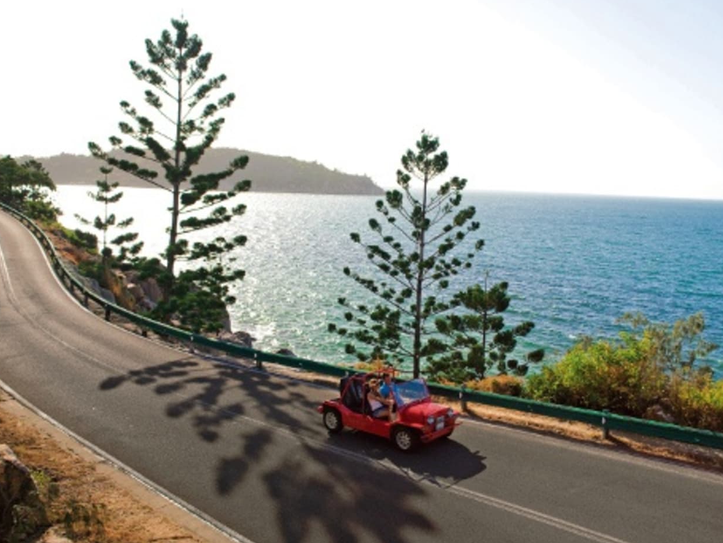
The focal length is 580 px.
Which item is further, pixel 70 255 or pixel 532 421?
pixel 70 255

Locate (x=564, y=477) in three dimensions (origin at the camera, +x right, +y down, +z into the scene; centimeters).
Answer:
(418, 422, 1188)

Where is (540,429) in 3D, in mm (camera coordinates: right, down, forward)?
(4514, 3984, 14584)

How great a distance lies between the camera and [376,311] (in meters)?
33.0

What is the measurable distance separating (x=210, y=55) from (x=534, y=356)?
2642 cm

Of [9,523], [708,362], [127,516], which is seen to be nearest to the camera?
[9,523]

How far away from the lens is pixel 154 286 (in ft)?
165

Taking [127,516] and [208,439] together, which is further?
[208,439]

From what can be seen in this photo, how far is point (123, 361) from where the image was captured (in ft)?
69.6

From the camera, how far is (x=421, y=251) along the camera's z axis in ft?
103

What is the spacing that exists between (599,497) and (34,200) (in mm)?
73151

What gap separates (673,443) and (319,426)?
27.9 ft

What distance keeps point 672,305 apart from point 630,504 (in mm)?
56445

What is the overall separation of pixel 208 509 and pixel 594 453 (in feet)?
27.4

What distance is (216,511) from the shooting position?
10876 mm

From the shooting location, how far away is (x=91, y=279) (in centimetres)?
3642

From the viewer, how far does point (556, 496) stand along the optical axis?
36.2 feet

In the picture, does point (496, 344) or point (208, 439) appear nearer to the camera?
point (208, 439)

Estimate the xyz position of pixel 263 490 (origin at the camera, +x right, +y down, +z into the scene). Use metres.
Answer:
(-1.91, 4.28, 11.56)

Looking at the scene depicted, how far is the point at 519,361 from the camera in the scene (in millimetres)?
41516

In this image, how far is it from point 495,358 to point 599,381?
15248mm

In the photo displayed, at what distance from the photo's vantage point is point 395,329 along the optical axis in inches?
1341

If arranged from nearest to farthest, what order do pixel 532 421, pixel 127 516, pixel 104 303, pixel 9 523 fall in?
pixel 9 523 → pixel 127 516 → pixel 532 421 → pixel 104 303
